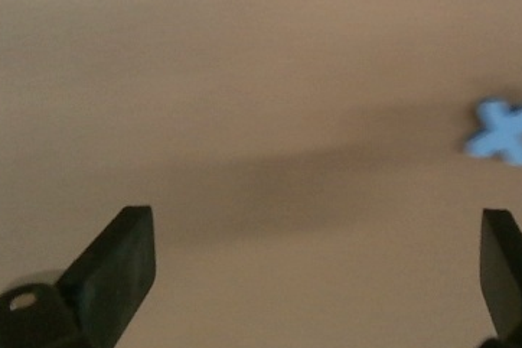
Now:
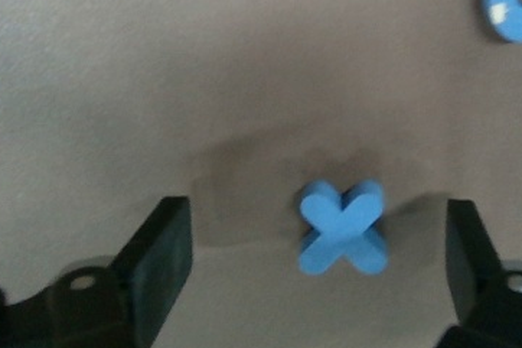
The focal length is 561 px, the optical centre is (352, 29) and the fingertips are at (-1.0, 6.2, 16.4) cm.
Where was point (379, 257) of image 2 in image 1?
out of view
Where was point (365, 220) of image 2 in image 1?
out of view
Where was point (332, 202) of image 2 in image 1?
[504, 111]
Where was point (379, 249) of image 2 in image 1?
out of view
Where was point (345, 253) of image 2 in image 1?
[507, 146]
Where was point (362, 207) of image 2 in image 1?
out of view
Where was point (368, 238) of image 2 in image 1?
out of view
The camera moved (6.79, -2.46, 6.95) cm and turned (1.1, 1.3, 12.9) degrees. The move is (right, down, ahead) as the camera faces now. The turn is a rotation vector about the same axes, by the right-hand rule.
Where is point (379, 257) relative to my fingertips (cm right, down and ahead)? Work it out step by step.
Same point in image 1: out of view, so can't triangulate
Depth ≈ 15.2 cm
Right of the camera = (x - centre x) · depth / focal length = (379 - 352) · 15.2 / 561 = 0.7 cm
Down from the camera = (y - centre y) · depth / focal length = (257 - 29) · 15.2 / 561 = 6.2 cm
From the fingertips = (right, down, depth) - fingertips = (0.7, 6.2, 15.2) - (-1.0, 6.2, 16.4) = (1.7, 0.0, -1.2) cm
Would the fingertips close on that exact spot? yes
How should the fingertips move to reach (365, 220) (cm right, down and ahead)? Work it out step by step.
Same point in image 1: out of view, so can't triangulate
Depth ≈ 15.1 cm
Right of the camera = (x - centre x) · depth / focal length = (365 - 352) · 15.1 / 561 = 0.3 cm
Down from the camera = (y - centre y) · depth / focal length = (220 - 29) · 15.1 / 561 = 5.1 cm
From the fingertips = (right, down, depth) - fingertips = (0.3, 5.1, 15.1) - (-1.0, 6.2, 16.4) = (1.3, -1.1, -1.3) cm
Would the fingertips close on that exact spot? maybe
